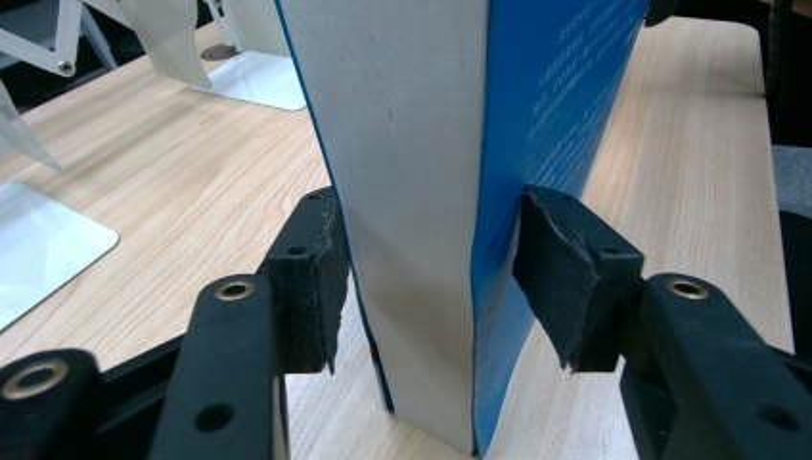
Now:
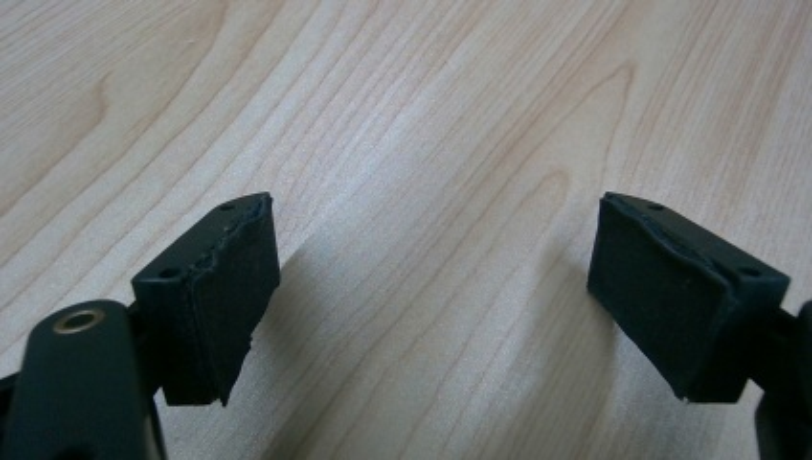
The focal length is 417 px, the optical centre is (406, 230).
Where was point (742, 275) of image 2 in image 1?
on the gripper
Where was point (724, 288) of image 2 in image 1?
on the gripper
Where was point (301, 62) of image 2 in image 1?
hidden
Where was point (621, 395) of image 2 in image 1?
out of view
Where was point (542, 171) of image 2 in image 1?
out of view
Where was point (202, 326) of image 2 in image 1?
on the gripper
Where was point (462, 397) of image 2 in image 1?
out of view
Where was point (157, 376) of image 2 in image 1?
on the gripper
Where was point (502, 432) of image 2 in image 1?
out of view
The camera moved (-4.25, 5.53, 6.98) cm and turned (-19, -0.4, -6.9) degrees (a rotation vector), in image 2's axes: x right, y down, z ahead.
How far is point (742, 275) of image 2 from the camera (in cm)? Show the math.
In image 1: it moves with the camera, so can't triangulate
Depth ≈ 5.9 cm
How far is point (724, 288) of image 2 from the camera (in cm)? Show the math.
In image 1: it moves with the camera, so can't triangulate
Depth ≈ 6.0 cm
